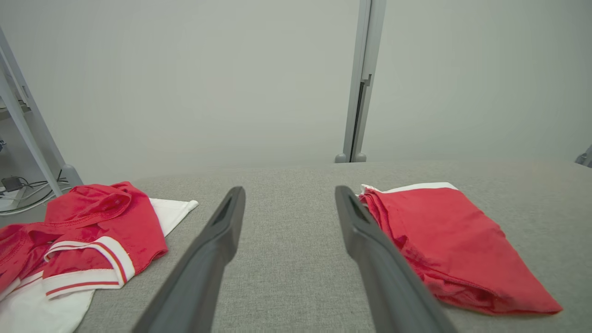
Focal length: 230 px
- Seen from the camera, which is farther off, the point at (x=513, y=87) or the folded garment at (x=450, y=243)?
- My answer is the point at (x=513, y=87).
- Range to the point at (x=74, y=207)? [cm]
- Close to 31.5 cm.
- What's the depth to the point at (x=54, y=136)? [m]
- Estimated at 0.704 m.
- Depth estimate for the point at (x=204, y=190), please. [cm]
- Around 39.5 cm.
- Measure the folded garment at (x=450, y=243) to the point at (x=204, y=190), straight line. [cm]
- About 35.9 cm.
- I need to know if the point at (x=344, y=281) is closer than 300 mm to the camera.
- yes
